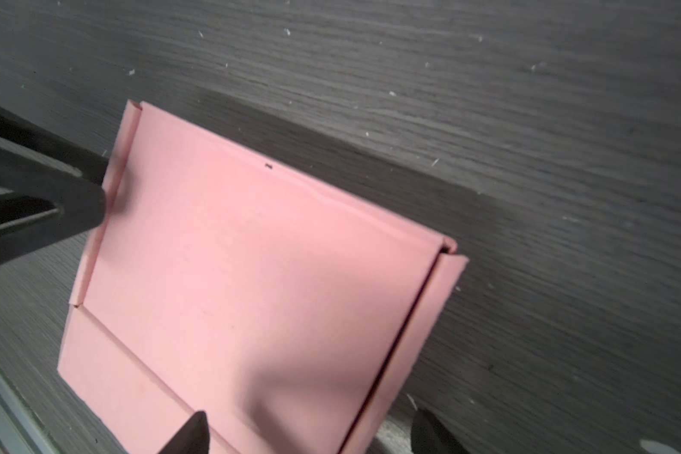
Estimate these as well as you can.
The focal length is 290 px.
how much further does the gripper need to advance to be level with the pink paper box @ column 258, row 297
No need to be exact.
Approx. 1 in.
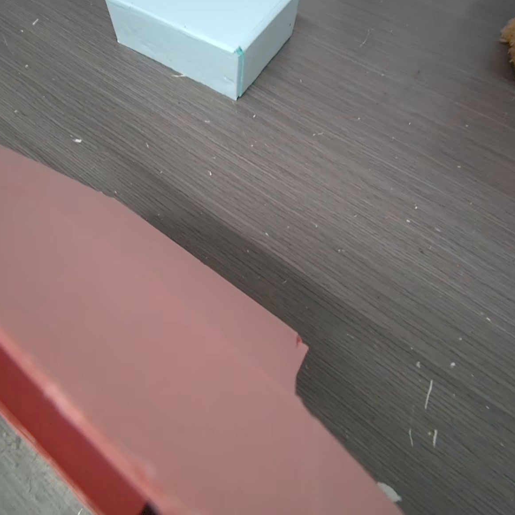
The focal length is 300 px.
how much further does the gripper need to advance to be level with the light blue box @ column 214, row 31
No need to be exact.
Approx. 9 in.
